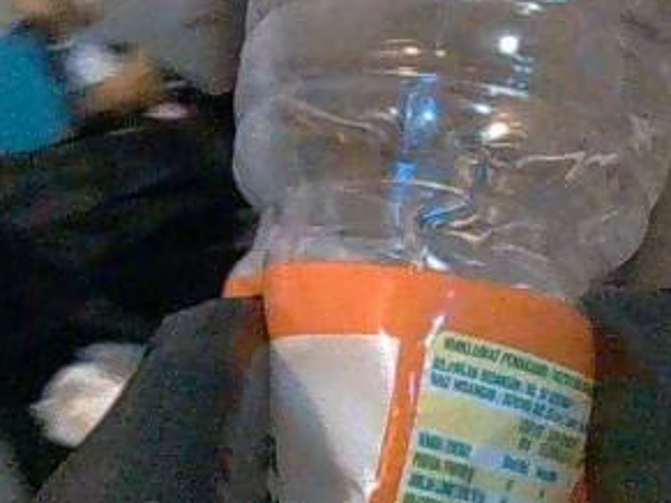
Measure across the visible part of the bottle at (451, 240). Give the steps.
Actual span ≈ 4.1 cm
Endpoints: (261, 236), (637, 244)
Apparent span = √((637 - 261)² + (244 - 236)²) = 376 px
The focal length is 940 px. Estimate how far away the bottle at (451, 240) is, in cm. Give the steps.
Depth = focal length · actual span / apparent span = 940 · 4.1 / 376 = 10.2 cm
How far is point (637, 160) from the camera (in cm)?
10.1
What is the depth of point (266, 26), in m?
0.11
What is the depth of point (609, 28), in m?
0.10
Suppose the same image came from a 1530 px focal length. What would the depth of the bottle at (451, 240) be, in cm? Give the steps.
Depth = focal length · actual span / apparent span = 1530 · 4.1 / 376 = 16.7 cm
